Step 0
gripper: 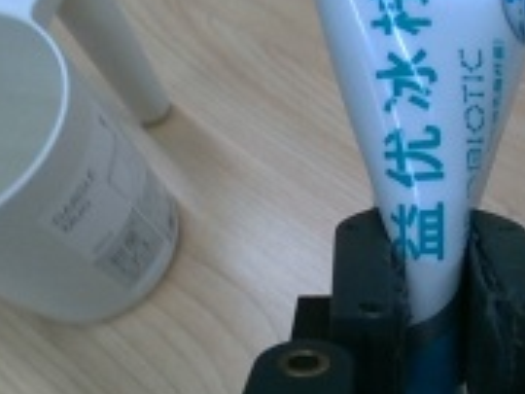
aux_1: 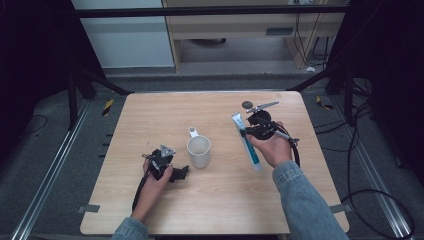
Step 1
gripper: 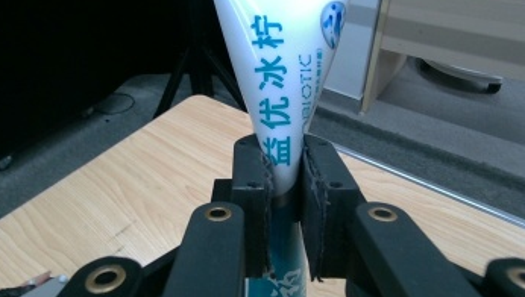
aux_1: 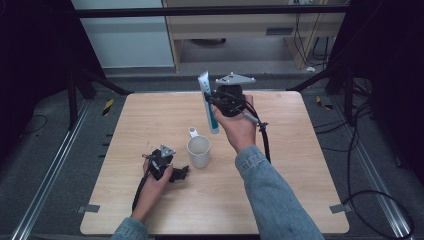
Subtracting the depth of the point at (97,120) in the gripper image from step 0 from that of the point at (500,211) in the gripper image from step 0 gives 4 cm.
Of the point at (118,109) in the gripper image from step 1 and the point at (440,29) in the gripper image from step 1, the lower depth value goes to the point at (440,29) in the gripper image from step 1.
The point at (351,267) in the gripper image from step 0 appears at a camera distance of 9 cm.
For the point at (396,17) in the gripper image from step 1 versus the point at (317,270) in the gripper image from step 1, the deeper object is the point at (396,17) in the gripper image from step 1.
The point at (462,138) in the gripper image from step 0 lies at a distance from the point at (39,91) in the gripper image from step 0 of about 18 cm.
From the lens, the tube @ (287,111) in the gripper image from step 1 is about 9 cm away.
